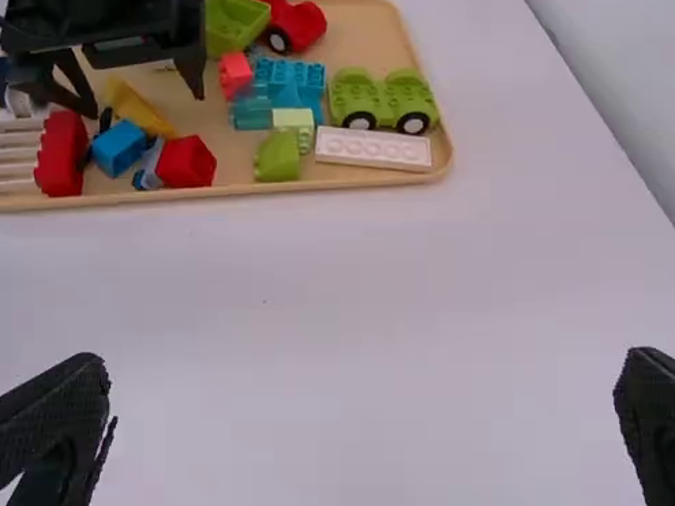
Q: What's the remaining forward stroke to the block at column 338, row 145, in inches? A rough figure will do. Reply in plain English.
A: Counting only the direction the gripper points, the block at column 338, row 145 is ahead of the jaw tips by 13 inches.
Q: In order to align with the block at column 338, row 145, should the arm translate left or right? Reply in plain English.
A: The side of the gripper that the block at column 338, row 145 is on is the left.
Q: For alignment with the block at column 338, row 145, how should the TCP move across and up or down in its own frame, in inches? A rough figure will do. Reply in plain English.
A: In the gripper's frame, pointing the fingers straight at the block at column 338, row 145 calls for a shift of 1 inch to the left and 4 inches down.
